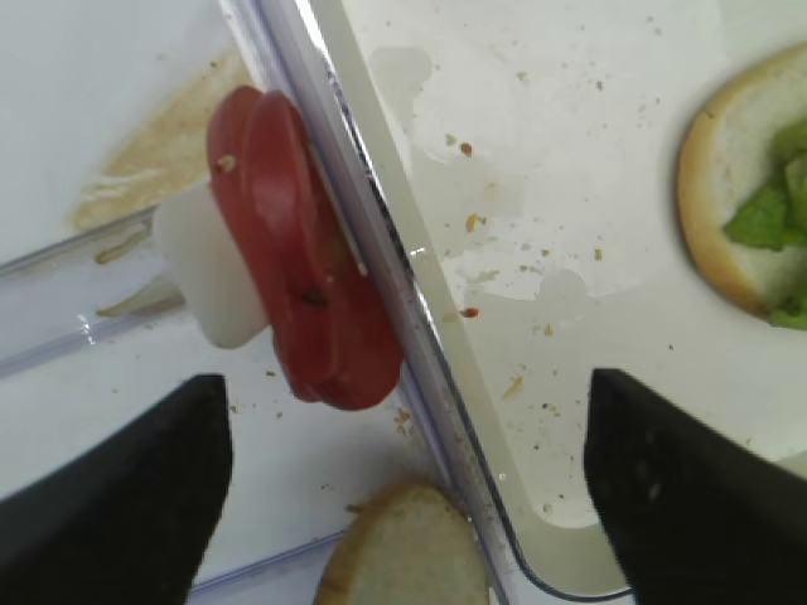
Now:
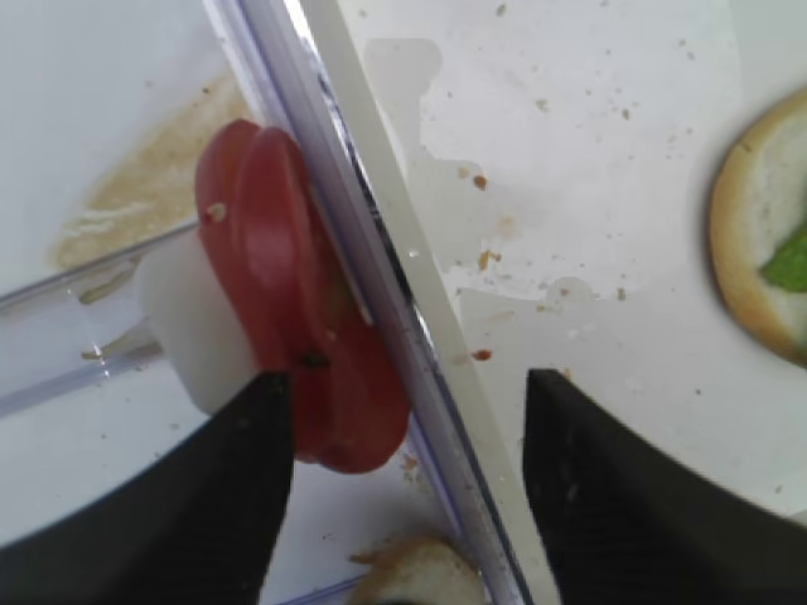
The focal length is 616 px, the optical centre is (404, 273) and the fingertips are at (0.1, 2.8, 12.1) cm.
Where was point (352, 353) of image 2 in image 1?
[349, 299]
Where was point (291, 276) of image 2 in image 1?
[293, 218]
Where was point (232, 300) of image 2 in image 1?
[239, 243]
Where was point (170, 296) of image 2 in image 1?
[186, 238]
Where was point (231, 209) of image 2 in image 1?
[239, 161]
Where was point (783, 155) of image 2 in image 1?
[742, 120]
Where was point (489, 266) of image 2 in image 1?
[476, 228]
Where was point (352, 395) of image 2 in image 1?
[349, 333]
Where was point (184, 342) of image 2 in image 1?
[198, 278]
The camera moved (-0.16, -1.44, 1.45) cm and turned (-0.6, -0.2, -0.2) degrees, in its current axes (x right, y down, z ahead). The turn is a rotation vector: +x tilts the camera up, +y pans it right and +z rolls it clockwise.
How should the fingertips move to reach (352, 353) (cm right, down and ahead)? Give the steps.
Match in image 1: (349, 299)
Lens distortion: small
Corrected for the turn = (349, 299) rotated by (0.6, 0.2, 0.2) degrees = (351, 292)
Shift in y = 292 - 353 = -61 px
Pixels from centre = 292 - 273 = 19 px
Depth = (focal length · move down - pixels from centre · move ahead) / shift = (616 · (-1.44) - 19 · 1.45) / (-61) = (-887.04 - 27.55) / (-61) = -914.59 / (-61) = 15.0 cm
Right of the camera = (x - centre x) · depth / focal length = (352 - 404) · 15.0 / 616 = -1.3 cm
Down from the camera = (y - centre y) · depth / focal length = (353 - 273) · 15.0 / 616 = 1.9 cm
From the fingertips = (right, down, depth) - fingertips = (-1.3, 1.9, 15.0) - (0.1, 2.8, 12.1) = (-1.4, -0.9, 2.9) cm
If I closed now, would that point be between the fingertips? no
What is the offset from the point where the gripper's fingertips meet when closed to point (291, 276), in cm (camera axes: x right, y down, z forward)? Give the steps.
Match in image 1: (293, 218)
Lens distortion: small
Corrected for the turn = (293, 218) rotated by (0.6, 0.2, 0.2) degrees = (295, 211)
Shift in y = 211 - 276 = -65 px
Pixels from centre = 211 - 273 = -62 px
Depth = (focal length · move down - pixels from centre · move ahead) / shift = (616 · (-1.44) - (-62) · 1.45) / (-65) = (-887.04 - (-89.9)) / (-65) = -797.14 / (-65) = 12.3 cm
Right of the camera = (x - centre x) · depth / focal length = (291 - 404) · 12.3 / 616 = -2.3 cm
Down from the camera = (y - centre y) · depth / focal length = (276 - 273) · 12.3 / 616 = 0.1 cm
From the fingertips = (right, down, depth) - fingertips = (-2.3, 0.1, 12.3) - (0.1, 2.8, 12.1) = (-2.4, -2.7, 0.2) cm
If I closed now, would that point be between the fingertips? no
